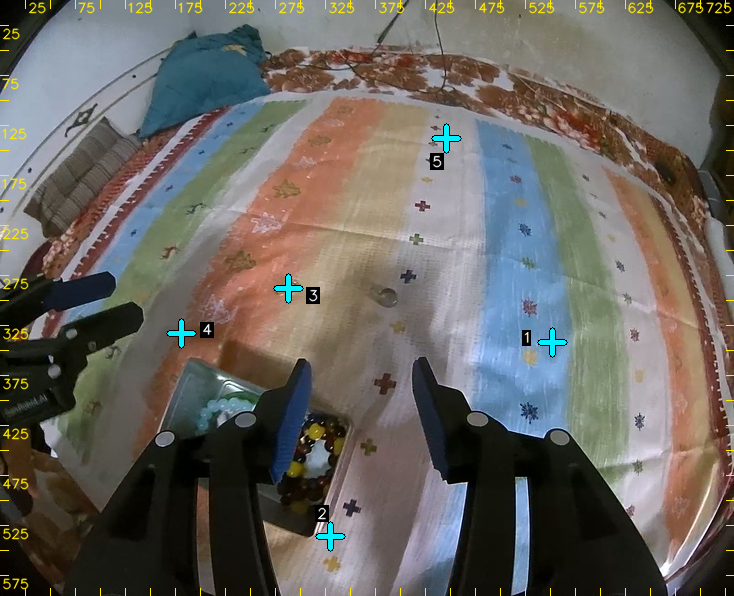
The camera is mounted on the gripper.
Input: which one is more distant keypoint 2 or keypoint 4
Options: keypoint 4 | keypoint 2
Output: keypoint 4
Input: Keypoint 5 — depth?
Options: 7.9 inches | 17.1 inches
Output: 17.1 inches
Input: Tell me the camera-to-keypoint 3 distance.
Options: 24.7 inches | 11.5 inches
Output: 11.5 inches
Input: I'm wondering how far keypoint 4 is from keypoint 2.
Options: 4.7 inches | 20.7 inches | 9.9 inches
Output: 9.9 inches
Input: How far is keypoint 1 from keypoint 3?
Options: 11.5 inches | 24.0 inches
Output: 11.5 inches
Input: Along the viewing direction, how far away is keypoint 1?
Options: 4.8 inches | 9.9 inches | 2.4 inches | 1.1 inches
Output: 9.9 inches
